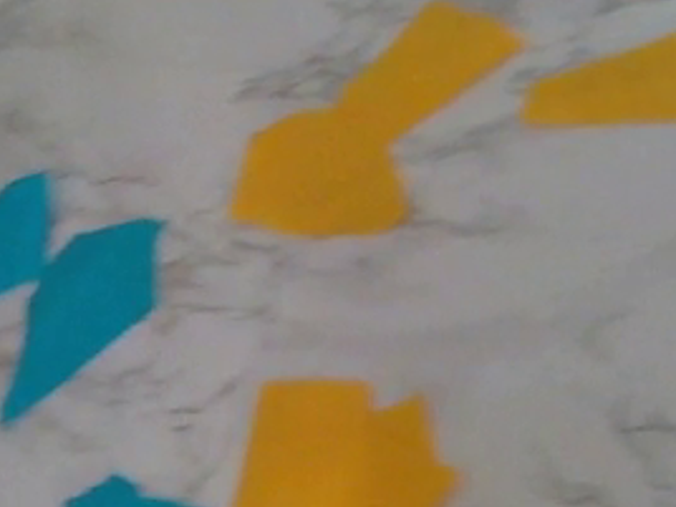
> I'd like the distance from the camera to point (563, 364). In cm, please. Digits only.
30.7
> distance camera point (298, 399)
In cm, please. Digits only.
33.4
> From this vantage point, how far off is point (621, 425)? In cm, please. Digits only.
29.1
